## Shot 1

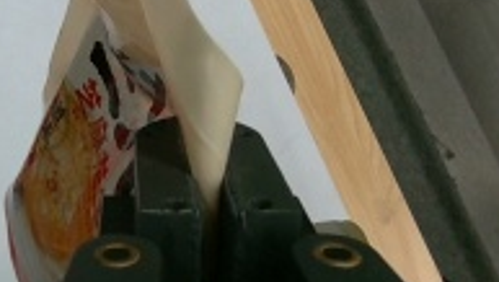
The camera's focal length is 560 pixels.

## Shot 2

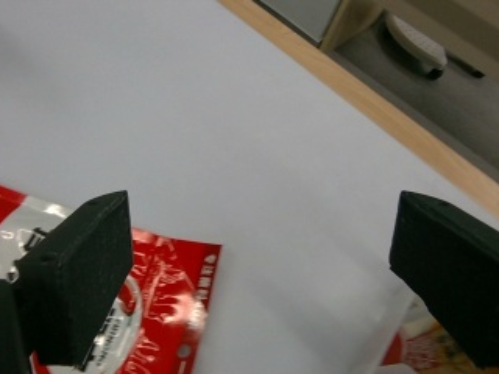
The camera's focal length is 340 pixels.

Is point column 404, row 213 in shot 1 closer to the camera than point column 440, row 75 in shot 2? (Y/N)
Y

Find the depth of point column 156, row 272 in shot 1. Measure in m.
0.067 m

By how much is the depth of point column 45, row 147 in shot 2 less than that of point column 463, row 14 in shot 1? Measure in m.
1.465 m

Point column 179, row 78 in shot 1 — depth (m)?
0.088 m

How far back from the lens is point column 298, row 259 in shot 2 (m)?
0.295 m

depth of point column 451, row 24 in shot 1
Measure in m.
1.707 m

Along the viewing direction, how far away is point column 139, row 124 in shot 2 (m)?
0.327 m

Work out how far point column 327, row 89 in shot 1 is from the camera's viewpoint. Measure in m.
0.523 m

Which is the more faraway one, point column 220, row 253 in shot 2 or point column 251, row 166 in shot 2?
point column 251, row 166 in shot 2

